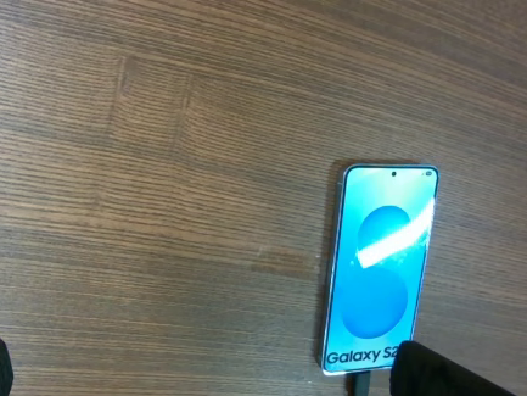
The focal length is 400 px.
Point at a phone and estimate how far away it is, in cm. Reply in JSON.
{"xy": [390, 190], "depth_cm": 25.1}
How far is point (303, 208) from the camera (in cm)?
24.9
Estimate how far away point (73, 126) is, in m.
0.208
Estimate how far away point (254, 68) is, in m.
0.223
